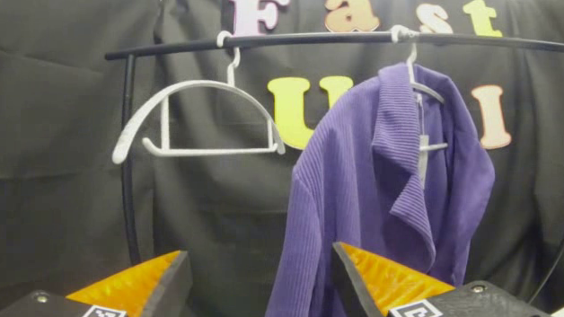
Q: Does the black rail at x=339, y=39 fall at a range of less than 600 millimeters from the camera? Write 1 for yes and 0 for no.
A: 1
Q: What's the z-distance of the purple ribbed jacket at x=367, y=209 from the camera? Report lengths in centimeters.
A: 30.3 centimeters.
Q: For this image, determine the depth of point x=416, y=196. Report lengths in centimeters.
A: 24.6 centimeters.
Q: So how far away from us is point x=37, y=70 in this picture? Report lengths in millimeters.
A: 588 millimeters.
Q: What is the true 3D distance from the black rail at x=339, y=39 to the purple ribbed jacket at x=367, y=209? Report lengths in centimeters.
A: 26.4 centimeters.
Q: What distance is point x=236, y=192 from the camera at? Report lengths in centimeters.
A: 104.8 centimeters.
